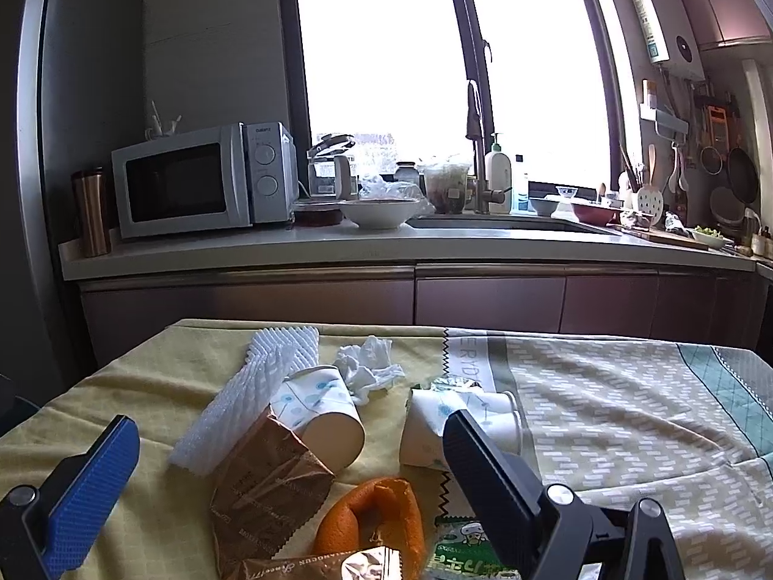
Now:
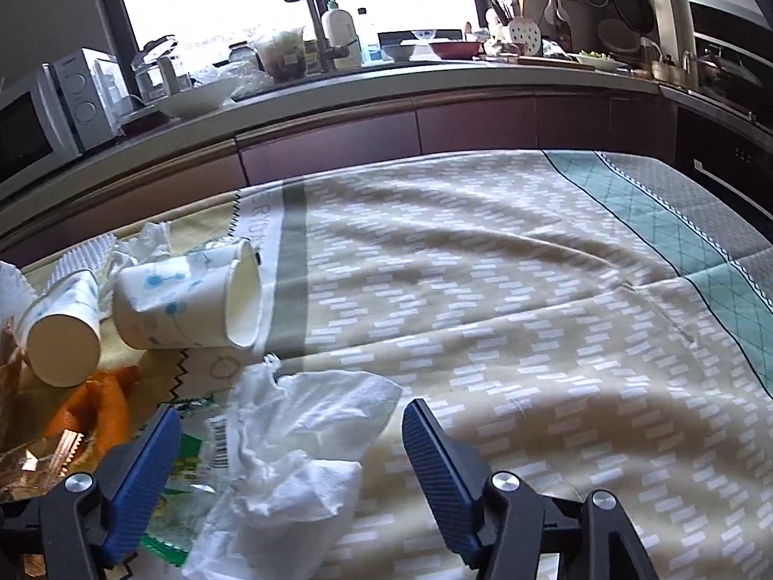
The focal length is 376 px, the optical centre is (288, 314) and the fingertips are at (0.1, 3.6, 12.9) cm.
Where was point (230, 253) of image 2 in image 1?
[505, 403]
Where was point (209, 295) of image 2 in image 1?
[507, 439]
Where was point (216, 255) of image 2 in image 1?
[489, 400]
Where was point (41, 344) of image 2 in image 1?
[322, 437]
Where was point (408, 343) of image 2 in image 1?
[609, 493]
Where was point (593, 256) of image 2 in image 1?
[709, 441]
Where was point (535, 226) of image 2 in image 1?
[674, 413]
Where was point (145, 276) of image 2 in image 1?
[436, 404]
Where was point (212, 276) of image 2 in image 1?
[498, 420]
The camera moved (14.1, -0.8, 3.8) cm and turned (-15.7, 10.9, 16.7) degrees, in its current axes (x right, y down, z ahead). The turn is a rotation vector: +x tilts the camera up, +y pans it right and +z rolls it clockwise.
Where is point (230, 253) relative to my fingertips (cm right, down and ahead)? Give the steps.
Match in image 1: (505, 403)
Lens distortion: too large to triangulate
Depth ≈ 21.4 cm
Right of the camera = (x - centre x) × depth / focal length = (230 - 288) × 21.4 / 376 = -3.3 cm
Down from the camera = (y - centre y) × depth / focal length = (253 - 314) × 21.4 / 376 = -3.5 cm
From the fingertips = (right, down, depth) - fingertips = (-3.3, -3.5, 21.4) - (0.1, 3.6, 12.9) = (-3.4, -7.1, 8.5) cm
Would the fingertips close on that exact spot? no
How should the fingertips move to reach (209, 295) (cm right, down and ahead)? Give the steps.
Match in image 1: (507, 439)
Lens distortion: too large to triangulate
Depth ≈ 18.6 cm
Right of the camera = (x - centre x) × depth / focal length = (209 - 288) × 18.6 / 376 = -3.9 cm
Down from the camera = (y - centre y) × depth / focal length = (295 - 314) × 18.6 / 376 = -0.9 cm
From the fingertips = (right, down, depth) - fingertips = (-3.9, -0.9, 18.6) - (0.1, 3.6, 12.9) = (-4.0, -4.5, 5.7) cm
Would the fingertips close on that exact spot? no
